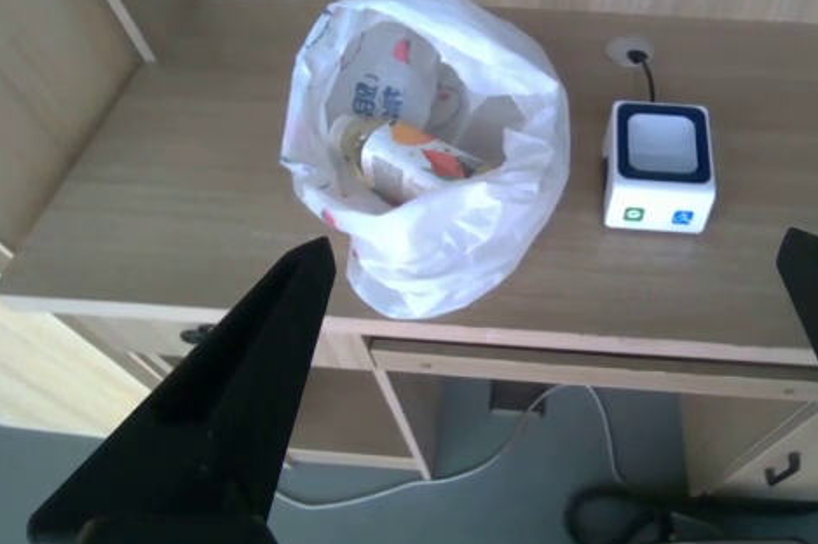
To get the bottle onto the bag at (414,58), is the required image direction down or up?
up
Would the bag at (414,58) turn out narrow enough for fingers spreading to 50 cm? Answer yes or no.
yes
